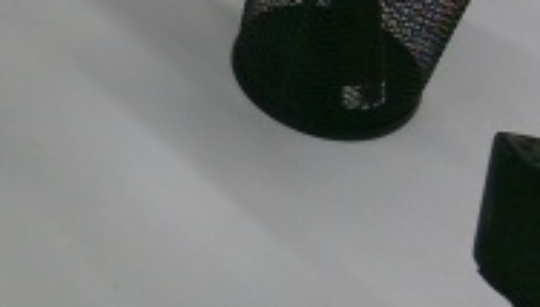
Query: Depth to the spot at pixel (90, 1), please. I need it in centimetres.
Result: 28.5 centimetres
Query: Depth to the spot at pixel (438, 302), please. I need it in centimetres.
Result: 22.0 centimetres
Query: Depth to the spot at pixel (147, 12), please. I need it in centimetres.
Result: 28.8 centimetres
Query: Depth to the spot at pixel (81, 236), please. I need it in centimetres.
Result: 20.5 centimetres
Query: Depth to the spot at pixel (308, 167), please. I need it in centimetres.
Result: 24.6 centimetres
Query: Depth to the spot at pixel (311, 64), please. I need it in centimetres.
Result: 23.5 centimetres
